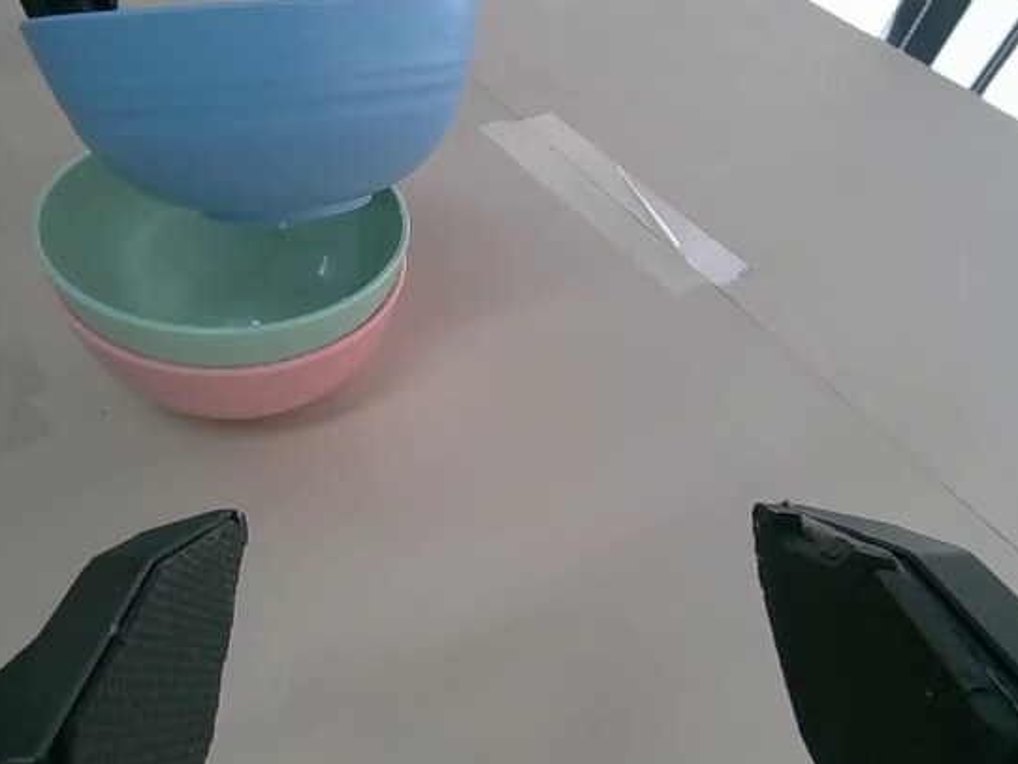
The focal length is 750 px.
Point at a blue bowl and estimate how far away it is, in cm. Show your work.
Pixel: (253, 111)
Opposite edges: (64, 111), (454, 111)
Size in pixels = 454 − 64 = 390 px
True size ≈ 10.9 cm
Depth = focal length × true size ÷ size in pixels = 750 × 10.9 ÷ 390 = 21.0 cm
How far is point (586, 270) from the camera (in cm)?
38.4
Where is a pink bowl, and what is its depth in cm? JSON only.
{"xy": [228, 394], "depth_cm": 25.1}
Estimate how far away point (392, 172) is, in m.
0.229
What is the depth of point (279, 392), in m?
0.258
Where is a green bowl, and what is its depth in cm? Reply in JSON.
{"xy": [183, 286], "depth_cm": 30.9}
